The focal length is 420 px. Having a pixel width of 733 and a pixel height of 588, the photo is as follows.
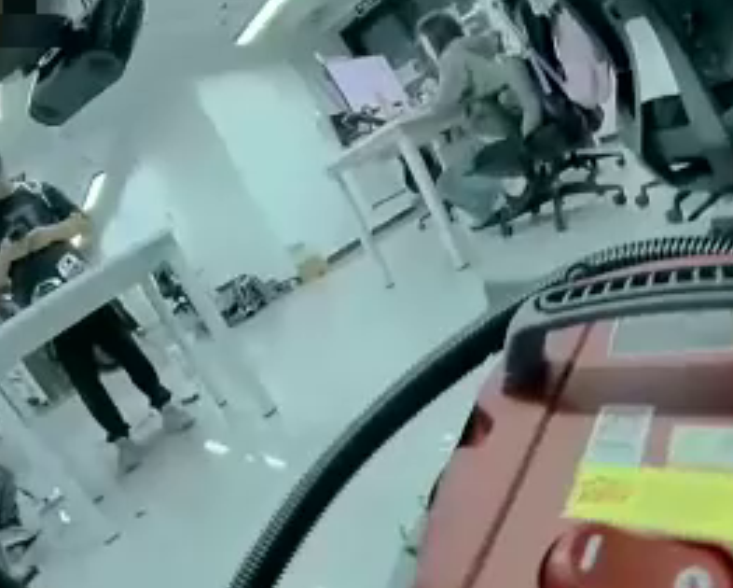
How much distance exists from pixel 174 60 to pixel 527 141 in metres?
3.820

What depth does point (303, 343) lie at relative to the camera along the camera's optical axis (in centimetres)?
228.9

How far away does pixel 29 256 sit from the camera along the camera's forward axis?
1.477 meters

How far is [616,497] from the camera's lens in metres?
0.128

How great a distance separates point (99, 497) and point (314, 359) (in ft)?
3.858

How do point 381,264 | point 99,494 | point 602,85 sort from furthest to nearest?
point 381,264
point 602,85
point 99,494

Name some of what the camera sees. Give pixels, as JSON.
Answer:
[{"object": "vacuum", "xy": [703, 499]}]

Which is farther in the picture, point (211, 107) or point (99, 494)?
point (211, 107)

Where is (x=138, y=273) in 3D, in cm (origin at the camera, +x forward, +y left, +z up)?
(132.2, 75.3, 10.2)

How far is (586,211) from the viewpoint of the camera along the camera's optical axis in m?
2.265

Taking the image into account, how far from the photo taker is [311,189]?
4.946 meters

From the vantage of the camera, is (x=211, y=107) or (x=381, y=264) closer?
(x=381, y=264)

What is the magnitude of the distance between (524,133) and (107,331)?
2141 mm

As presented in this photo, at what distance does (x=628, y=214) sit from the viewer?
1.925 metres

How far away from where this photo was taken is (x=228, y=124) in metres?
4.394

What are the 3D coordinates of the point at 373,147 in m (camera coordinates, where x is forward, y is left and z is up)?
(2.158, -0.046, 0.721)

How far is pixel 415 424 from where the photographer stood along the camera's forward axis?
1.062m

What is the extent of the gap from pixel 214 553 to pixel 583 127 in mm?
2316
